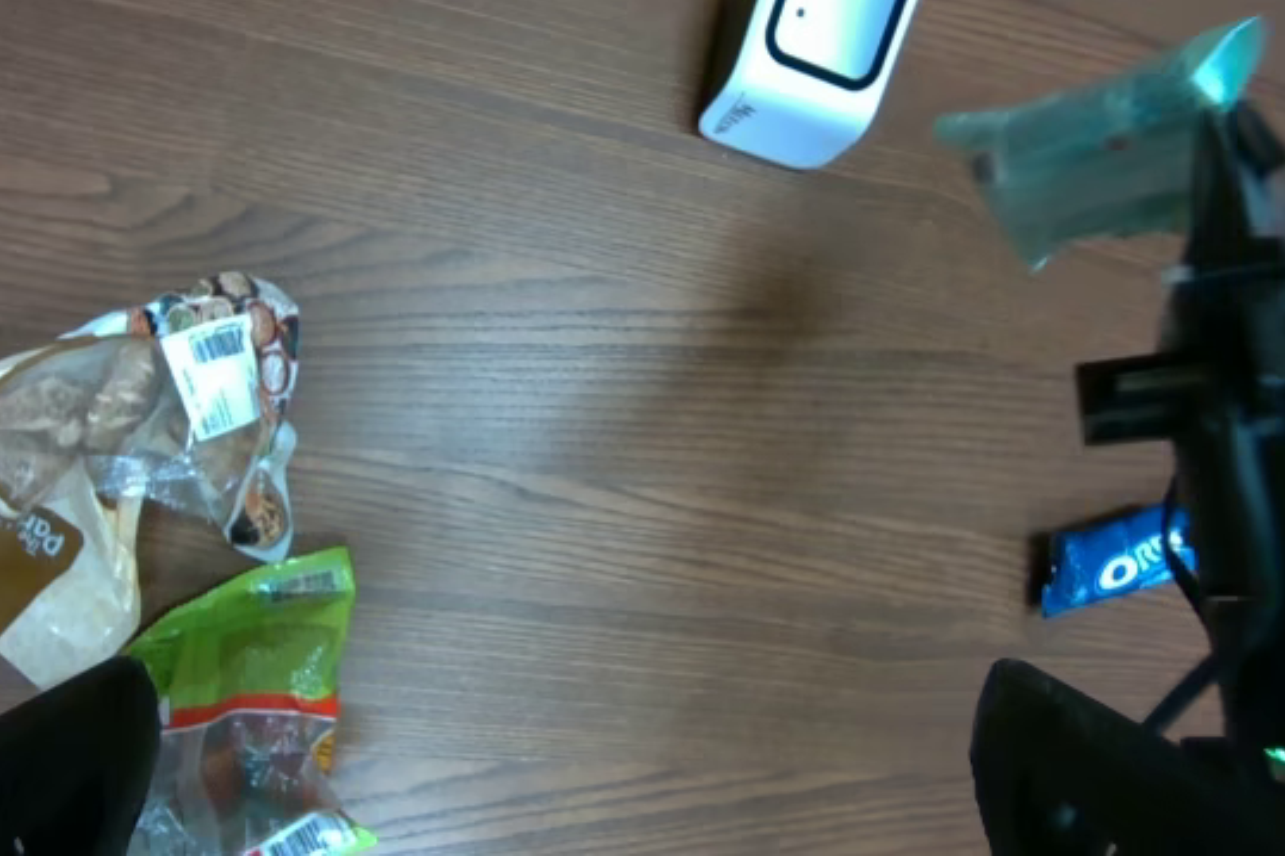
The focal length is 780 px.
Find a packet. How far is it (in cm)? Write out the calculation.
Location: (1097, 163)
Opposite edges: (1100, 82), (1149, 232)
Size in pixels = √((1149 − 1100)² + (232 − 82)²) = 158 px
Physical size ≈ 6.3 cm
Depth = focal length × physical size ÷ size in pixels = 780 × 6.3 ÷ 158 = 31.1 cm
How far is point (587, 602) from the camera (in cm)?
44.8
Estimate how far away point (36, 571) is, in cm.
34.5
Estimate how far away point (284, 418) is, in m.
0.41
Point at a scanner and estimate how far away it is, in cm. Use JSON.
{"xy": [802, 56], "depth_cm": 41.8}
